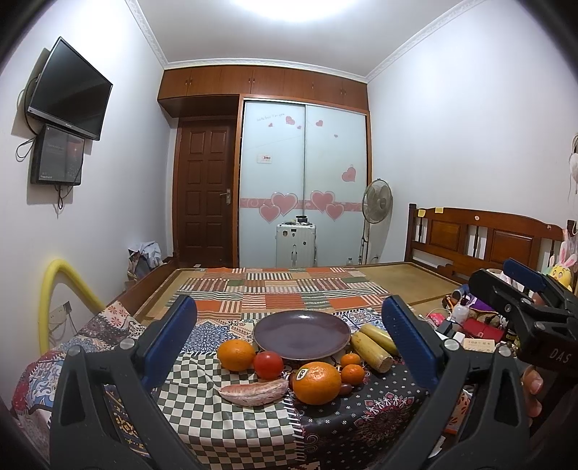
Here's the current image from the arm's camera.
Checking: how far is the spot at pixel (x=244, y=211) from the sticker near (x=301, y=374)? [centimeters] Close to 216 cm.
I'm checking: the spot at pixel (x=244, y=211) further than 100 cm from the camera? Yes.
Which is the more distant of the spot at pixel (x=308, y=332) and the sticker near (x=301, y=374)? The spot at pixel (x=308, y=332), I'd say.
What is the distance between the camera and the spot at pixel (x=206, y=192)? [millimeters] That's 2759 mm.
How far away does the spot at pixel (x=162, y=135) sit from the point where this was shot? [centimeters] Somewhere near 228 cm.
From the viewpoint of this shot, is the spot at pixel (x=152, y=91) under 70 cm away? No.
